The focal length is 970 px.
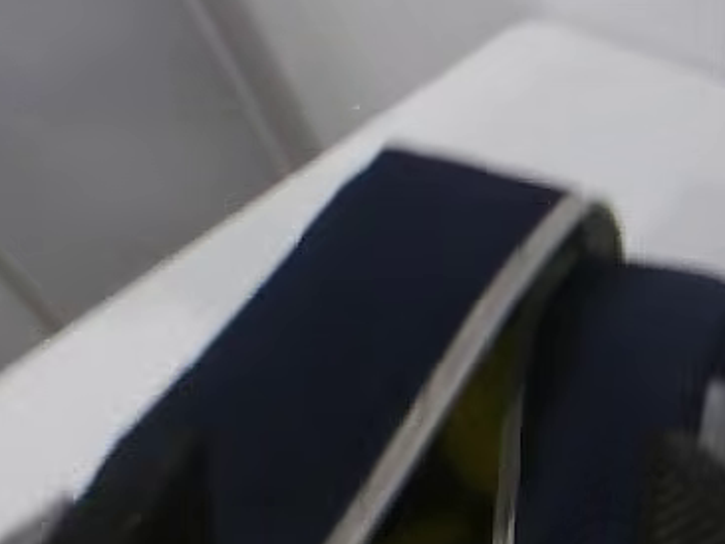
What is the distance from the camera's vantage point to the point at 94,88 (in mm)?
1006

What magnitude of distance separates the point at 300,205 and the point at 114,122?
42.5cm

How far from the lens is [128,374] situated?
0.610m

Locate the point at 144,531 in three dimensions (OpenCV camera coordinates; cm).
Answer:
(-2.1, 2.5, 9.5)

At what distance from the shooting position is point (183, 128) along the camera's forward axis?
42.96 inches

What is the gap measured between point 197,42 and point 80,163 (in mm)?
180

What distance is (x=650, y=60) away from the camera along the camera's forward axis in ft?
2.137

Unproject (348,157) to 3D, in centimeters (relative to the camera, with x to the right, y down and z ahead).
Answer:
(-1.0, -8.2, 70.1)

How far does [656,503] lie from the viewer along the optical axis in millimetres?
106

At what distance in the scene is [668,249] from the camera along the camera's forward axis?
526 mm

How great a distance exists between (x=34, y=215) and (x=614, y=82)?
620 mm

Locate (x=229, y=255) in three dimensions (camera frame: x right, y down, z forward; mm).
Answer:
(-90, -11, 668)

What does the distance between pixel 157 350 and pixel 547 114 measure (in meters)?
0.300

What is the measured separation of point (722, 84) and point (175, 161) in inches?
25.83

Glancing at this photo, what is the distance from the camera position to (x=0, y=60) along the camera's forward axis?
94.0cm

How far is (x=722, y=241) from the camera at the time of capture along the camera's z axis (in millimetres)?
516

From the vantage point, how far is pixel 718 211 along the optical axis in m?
0.535
